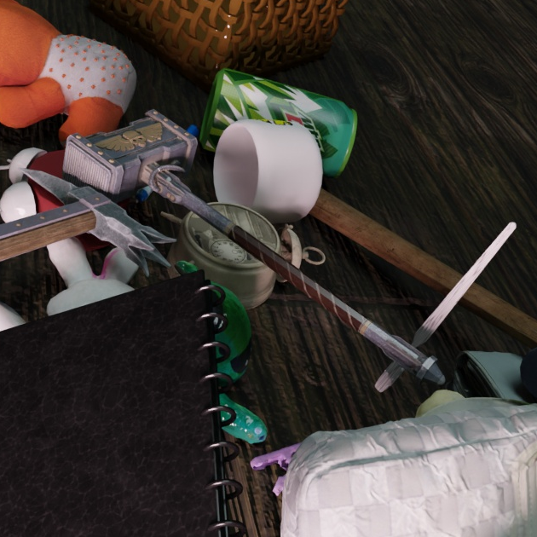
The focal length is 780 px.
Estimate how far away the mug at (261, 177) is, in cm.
71.8
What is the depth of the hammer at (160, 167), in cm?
57.7
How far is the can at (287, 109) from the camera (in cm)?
78.9
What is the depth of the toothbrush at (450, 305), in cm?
55.7
